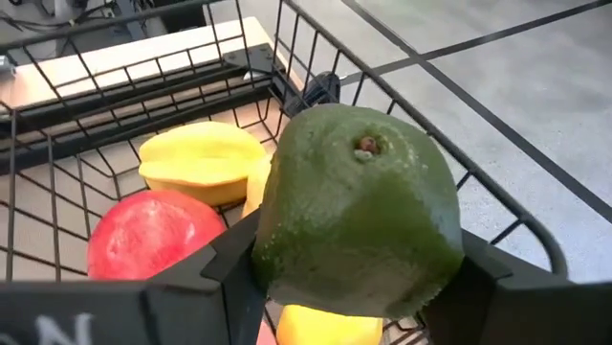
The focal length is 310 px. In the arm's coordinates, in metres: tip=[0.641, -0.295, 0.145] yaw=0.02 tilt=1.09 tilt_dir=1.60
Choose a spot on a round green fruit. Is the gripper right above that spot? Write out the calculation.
Round green fruit: pixel (356, 211)
Spot straight below the gripper: (335, 225)
Gap right in the picture ≈ 0.001 m
Gap up in the picture ≈ -0.021 m (as if seen from straight overhead; perspective puts the point's pixel above the landing spot)
Picture right, in the arm's axes = (cos(yaw), sin(yaw)) = (cos(0.02), sin(0.02)) = (1.000, 0.020)
Picture up, in the arm's axes = (-sin(yaw), cos(yaw)) = (-0.020, 1.000)
Move = gap right * picture right + gap up * picture up = 0.001 * (1.000, 0.020) + (-0.021) * (-0.020, 1.000) = (0.001, -0.021) m
New position = tip + move = (0.641, -0.295) + (0.001, -0.021) = (0.642, -0.316) m
Distance to move = sqrt(0.001^2 + (-0.021)^2) = 0.021 m
Lined up (within 0.02 m)? 0.021 >= 0.02, so no
